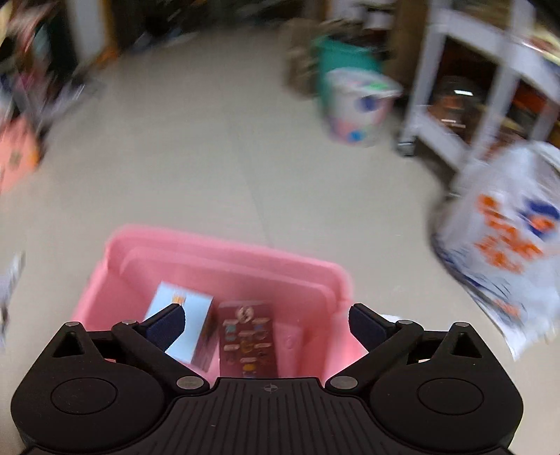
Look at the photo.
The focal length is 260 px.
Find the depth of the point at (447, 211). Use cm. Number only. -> 43.1
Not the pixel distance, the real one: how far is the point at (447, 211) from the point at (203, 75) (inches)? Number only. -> 46.4
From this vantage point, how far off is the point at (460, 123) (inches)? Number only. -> 18.3
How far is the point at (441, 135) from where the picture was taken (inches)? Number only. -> 19.7
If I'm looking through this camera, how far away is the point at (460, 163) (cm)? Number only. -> 47.5
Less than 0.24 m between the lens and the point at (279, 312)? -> no
